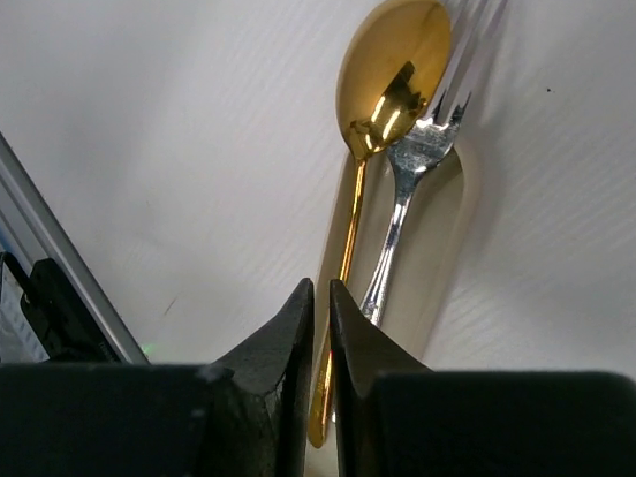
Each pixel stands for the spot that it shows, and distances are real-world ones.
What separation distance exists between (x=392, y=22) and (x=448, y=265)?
0.088 meters

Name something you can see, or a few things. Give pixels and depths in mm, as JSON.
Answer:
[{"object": "gold metal spoon", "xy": [395, 61], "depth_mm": 150}]

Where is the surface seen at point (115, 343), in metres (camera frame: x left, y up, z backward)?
(0.141, -0.074, -0.317)

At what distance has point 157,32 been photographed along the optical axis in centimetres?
22.9

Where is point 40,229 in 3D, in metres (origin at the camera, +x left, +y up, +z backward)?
(0.211, 0.007, -0.345)

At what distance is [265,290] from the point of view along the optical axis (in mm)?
228

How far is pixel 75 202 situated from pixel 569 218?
0.300m

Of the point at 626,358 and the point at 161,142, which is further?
the point at 161,142

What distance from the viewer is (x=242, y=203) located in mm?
223

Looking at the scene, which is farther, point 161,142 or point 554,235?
point 161,142

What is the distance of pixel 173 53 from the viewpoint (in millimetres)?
226

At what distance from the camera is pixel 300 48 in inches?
7.26

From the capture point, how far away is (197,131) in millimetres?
229

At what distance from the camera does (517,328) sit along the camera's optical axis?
0.162 meters

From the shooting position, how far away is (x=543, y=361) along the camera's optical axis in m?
0.159

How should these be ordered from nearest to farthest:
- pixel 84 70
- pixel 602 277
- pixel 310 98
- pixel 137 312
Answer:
pixel 602 277 → pixel 310 98 → pixel 84 70 → pixel 137 312

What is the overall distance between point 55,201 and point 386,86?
274mm

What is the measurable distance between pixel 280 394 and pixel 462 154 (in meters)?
0.117
